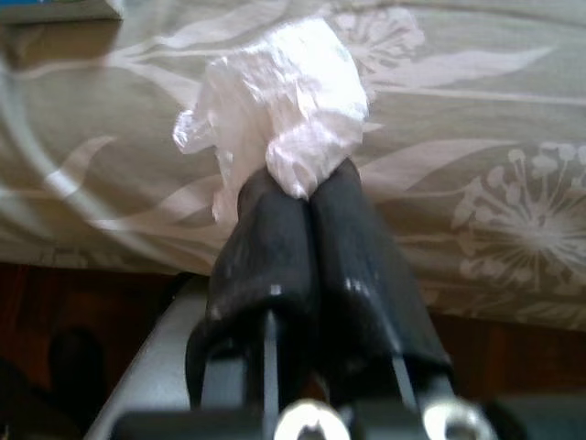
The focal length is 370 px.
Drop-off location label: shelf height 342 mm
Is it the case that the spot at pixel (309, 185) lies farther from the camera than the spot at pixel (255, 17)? no
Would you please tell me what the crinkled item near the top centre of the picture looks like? A piece of thin, whitish plastic
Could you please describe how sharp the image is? The image is somewhat soft and grainy, with the nearest parts at the bottom blurred.
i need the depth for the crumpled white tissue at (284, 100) 8.4 centimetres
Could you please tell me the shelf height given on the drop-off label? 342 mm
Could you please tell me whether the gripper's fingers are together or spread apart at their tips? The gripper's fingers are together at their tips.
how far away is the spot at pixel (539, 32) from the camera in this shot 15.6 centimetres
